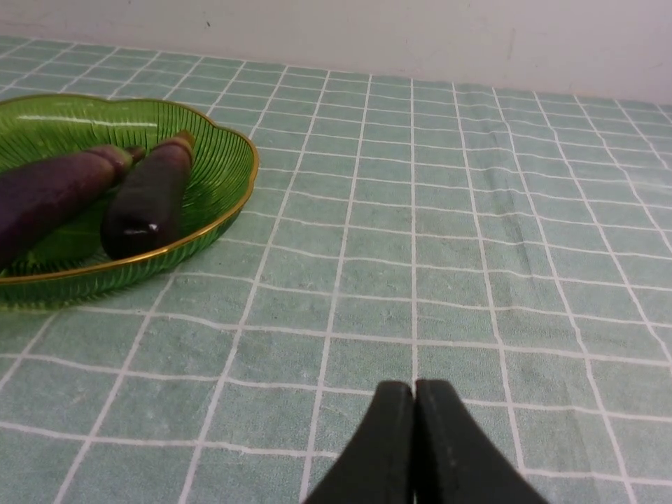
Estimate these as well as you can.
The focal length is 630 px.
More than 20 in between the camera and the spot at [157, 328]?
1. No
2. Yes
1
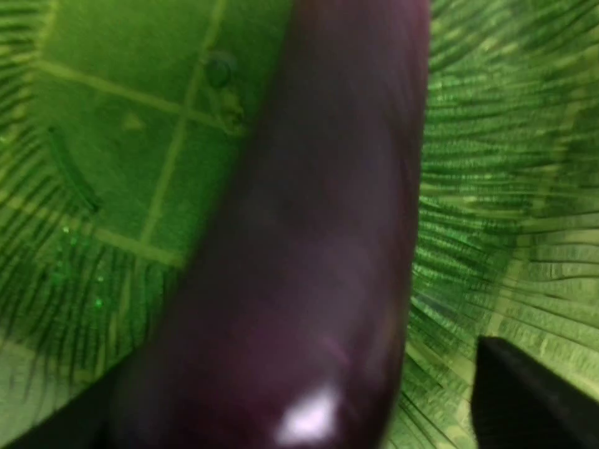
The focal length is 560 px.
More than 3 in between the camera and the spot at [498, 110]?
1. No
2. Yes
2
